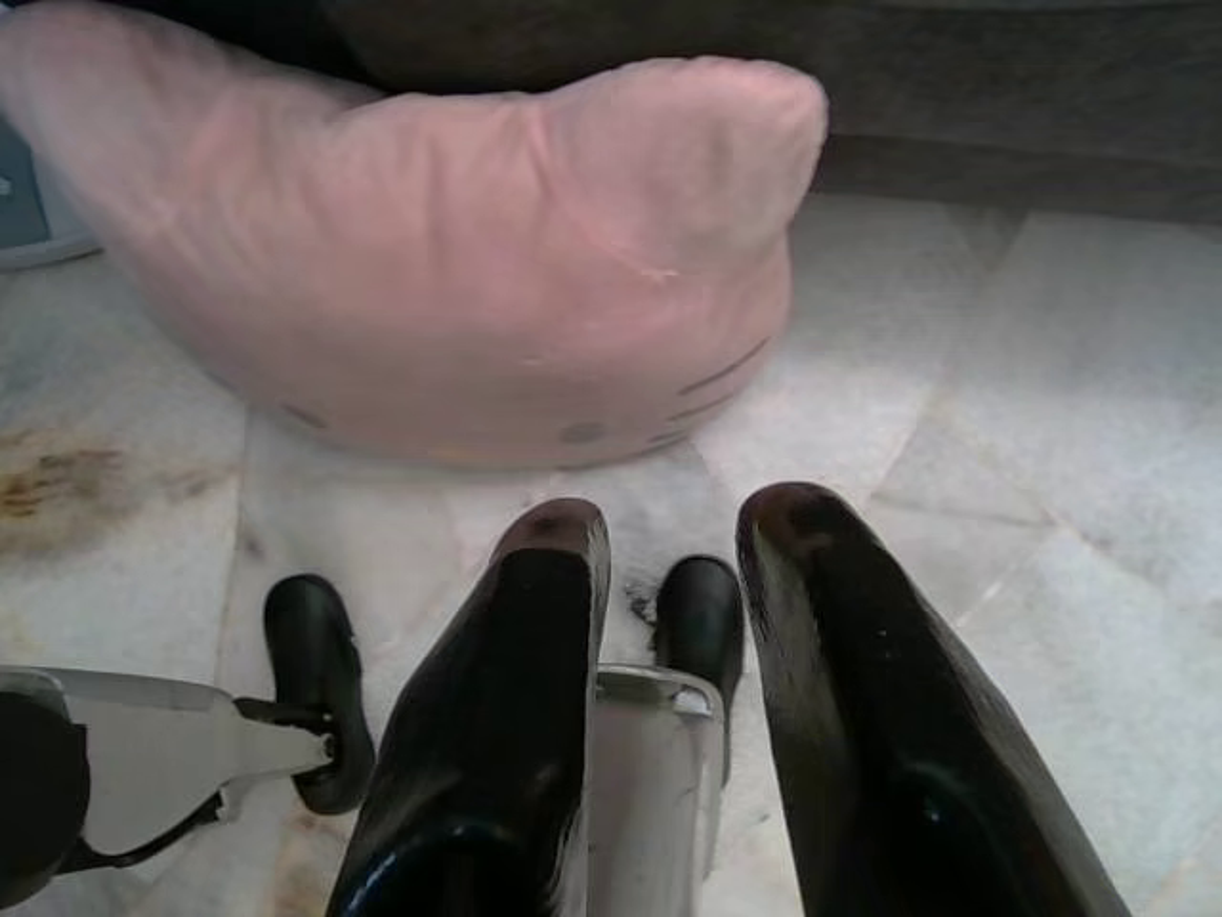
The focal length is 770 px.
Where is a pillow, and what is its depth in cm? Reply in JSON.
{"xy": [438, 249], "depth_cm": 37.7}
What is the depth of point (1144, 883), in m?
0.591
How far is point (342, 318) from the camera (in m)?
0.409
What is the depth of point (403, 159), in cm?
36.2
